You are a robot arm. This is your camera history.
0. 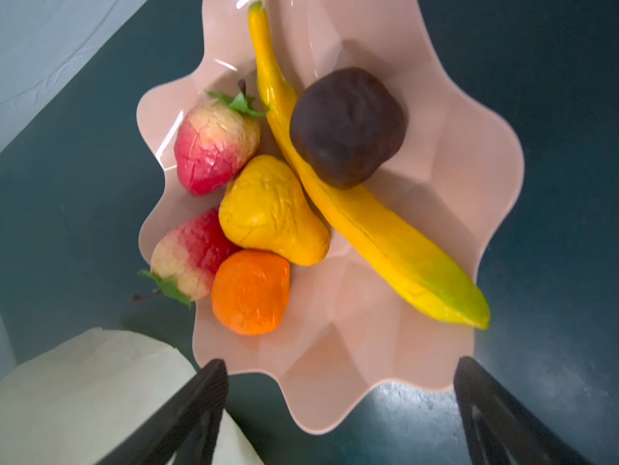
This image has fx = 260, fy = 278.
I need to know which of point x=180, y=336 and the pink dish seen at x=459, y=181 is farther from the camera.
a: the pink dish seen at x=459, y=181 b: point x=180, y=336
b
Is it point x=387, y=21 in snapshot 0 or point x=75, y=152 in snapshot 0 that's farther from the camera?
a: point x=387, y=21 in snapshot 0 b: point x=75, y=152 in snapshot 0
b
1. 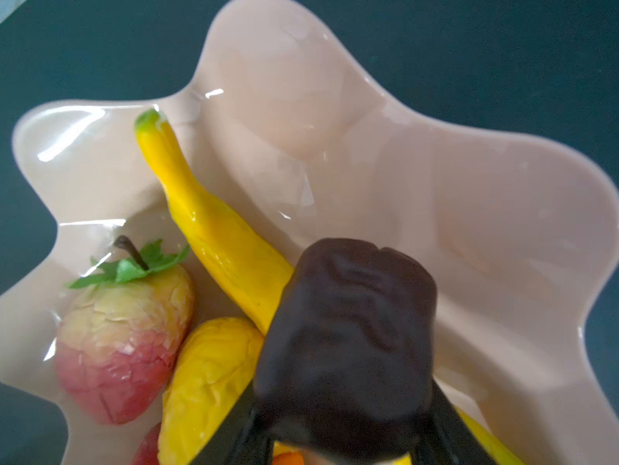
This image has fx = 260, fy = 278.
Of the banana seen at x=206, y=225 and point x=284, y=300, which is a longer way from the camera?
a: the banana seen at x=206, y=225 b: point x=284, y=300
a
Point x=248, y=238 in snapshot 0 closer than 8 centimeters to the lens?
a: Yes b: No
b
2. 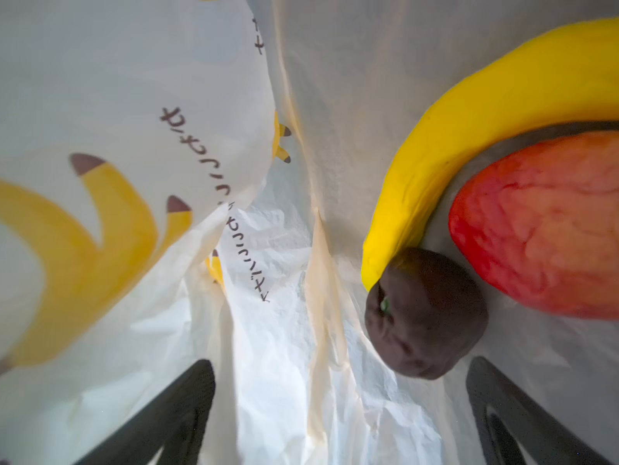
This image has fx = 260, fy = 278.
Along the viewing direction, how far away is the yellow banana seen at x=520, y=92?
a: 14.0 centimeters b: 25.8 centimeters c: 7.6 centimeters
c
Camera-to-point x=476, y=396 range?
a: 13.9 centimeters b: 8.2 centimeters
b
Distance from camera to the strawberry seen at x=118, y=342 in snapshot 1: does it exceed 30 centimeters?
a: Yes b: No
b
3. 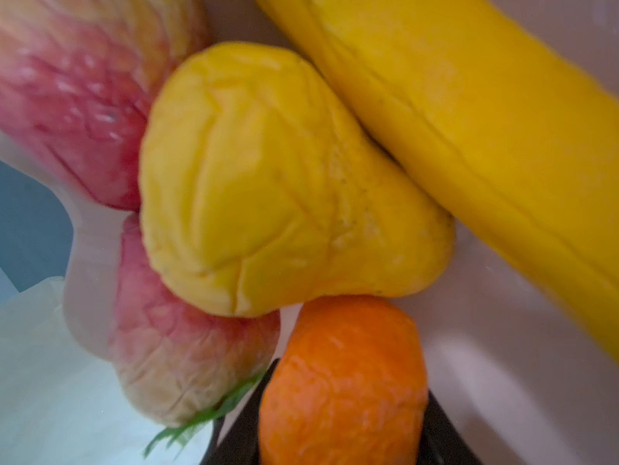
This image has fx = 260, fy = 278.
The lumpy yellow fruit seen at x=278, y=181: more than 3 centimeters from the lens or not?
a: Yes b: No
a
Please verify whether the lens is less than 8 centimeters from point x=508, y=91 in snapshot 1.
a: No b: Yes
a
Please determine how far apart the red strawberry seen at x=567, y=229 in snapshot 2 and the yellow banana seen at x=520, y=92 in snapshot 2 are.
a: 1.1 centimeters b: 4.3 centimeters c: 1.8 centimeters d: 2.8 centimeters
b
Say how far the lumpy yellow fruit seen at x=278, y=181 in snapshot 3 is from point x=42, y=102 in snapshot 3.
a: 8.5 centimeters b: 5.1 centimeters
b
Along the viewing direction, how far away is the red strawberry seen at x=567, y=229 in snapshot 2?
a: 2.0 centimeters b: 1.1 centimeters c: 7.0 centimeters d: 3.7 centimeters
c
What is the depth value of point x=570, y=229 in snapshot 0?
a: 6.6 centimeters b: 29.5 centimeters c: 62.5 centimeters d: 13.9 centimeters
d
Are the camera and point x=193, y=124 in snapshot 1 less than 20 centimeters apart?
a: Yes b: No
a
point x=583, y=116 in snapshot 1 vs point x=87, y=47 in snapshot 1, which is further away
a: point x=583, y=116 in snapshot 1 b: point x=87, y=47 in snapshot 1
b
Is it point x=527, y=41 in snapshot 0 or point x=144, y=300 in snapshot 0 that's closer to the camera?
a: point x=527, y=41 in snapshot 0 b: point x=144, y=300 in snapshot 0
a
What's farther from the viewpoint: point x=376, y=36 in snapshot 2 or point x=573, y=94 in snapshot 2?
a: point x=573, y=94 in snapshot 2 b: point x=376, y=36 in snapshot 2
b
